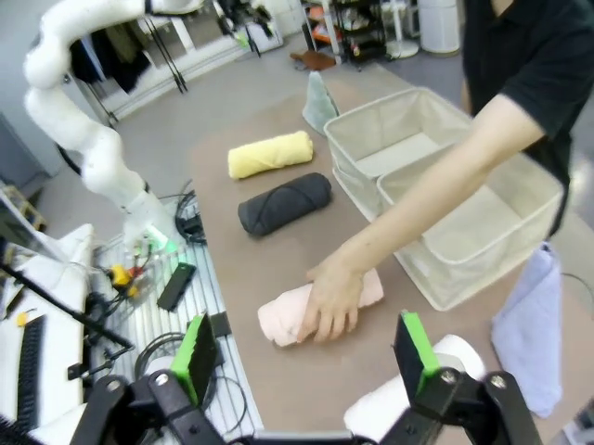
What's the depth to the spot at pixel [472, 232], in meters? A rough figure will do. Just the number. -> 0.61
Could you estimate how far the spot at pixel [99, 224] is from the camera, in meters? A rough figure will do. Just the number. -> 2.52
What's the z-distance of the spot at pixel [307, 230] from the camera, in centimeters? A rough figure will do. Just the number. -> 73
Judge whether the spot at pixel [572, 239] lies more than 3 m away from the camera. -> no
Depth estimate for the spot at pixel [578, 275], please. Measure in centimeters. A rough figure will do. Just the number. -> 122
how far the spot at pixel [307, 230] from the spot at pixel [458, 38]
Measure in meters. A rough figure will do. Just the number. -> 3.09
